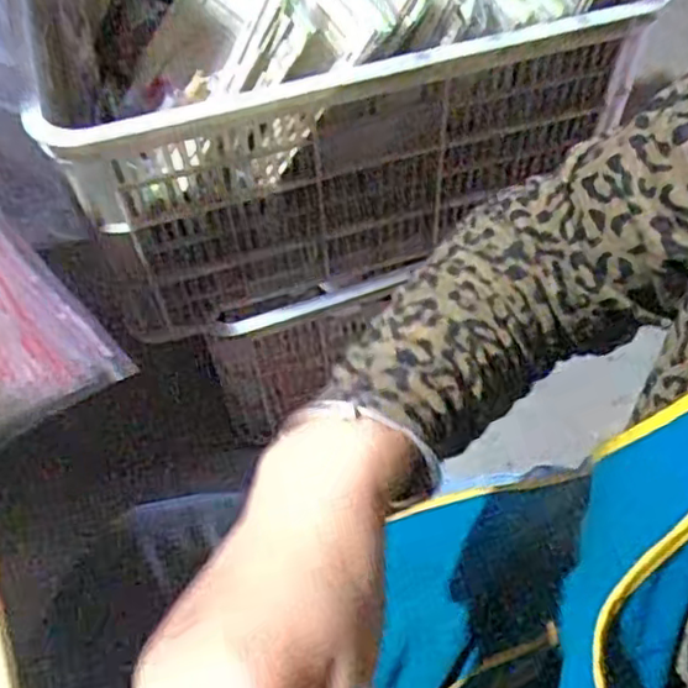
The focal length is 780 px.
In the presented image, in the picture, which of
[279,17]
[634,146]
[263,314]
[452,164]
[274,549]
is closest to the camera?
[274,549]

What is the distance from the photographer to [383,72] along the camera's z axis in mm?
675

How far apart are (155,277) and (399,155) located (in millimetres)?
283

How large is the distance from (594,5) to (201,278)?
47.7cm

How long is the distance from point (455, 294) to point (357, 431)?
0.324 feet

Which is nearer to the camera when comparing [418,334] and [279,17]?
[418,334]

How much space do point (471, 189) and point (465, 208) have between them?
0.093 ft

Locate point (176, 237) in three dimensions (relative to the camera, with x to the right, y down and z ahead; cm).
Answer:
(-16.7, -10.7, 78.0)

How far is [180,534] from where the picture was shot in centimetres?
67.2

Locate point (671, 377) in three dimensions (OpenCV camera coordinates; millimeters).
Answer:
(136, 14, 325)

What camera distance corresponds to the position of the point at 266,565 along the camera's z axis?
0.273 metres

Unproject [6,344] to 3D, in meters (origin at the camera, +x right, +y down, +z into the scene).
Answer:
(-0.145, -0.001, 0.343)

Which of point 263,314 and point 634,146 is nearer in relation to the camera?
point 634,146

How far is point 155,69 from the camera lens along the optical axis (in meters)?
0.743

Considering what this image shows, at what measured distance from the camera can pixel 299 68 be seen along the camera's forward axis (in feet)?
2.220

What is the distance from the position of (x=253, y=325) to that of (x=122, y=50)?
33.6 centimetres

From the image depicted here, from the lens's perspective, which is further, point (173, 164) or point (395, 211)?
point (395, 211)

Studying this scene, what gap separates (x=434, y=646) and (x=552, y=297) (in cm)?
24.0

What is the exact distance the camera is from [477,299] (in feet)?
1.217

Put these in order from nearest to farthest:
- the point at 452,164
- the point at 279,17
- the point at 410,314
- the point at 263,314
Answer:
the point at 410,314, the point at 279,17, the point at 452,164, the point at 263,314

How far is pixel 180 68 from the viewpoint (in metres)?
0.748

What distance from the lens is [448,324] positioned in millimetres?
358

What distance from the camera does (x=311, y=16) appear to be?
0.664 m
